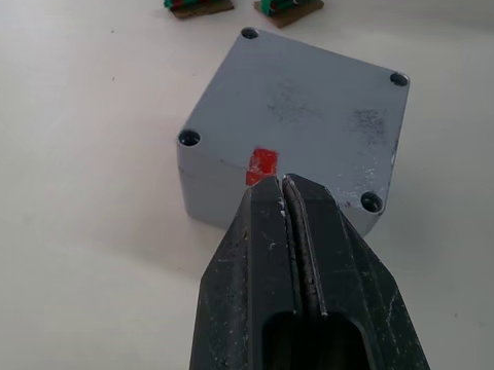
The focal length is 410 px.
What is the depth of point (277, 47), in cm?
18.0
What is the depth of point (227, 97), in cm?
16.2
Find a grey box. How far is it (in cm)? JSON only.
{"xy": [286, 106], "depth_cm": 16.2}
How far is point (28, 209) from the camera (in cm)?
18.9
